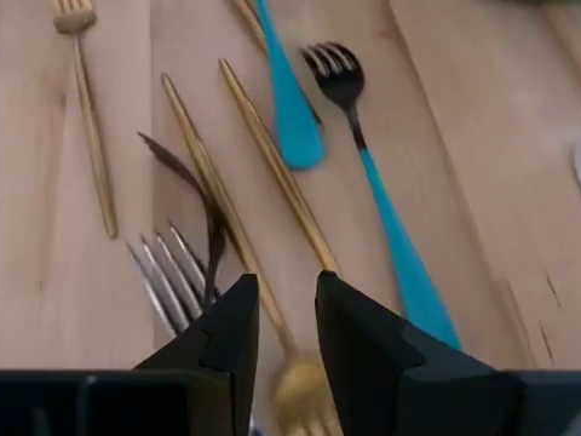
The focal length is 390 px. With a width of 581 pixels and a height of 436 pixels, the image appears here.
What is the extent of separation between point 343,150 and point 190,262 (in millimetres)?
87

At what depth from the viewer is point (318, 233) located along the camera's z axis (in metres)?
0.169

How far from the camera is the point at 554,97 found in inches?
7.98

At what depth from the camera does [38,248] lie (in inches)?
6.46

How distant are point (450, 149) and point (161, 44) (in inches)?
6.39

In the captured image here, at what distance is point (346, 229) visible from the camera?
0.172 meters

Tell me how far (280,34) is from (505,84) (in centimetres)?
11.9

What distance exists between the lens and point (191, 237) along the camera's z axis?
0.168 m

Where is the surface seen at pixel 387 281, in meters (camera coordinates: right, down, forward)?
(0.039, 0.026, 0.163)

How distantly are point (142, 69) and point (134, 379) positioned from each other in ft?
0.684

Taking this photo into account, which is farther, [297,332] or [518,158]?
[518,158]

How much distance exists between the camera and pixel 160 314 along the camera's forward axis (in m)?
0.154

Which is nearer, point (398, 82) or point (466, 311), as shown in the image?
point (466, 311)

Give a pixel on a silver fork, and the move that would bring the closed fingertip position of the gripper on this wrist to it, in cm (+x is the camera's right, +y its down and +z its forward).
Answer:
[166,277], offset (-5.2, 0.6, 5.1)

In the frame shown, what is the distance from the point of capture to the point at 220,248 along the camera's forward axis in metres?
0.166

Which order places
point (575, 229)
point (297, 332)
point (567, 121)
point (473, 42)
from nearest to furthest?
point (297, 332) → point (575, 229) → point (567, 121) → point (473, 42)

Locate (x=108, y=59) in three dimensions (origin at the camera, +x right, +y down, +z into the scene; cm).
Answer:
(-10.1, -8.8, 20.9)

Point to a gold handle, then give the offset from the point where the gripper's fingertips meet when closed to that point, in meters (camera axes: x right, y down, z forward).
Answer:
(217,184), offset (-0.034, -0.034, 0.068)

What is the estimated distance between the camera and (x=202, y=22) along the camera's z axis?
0.727 ft
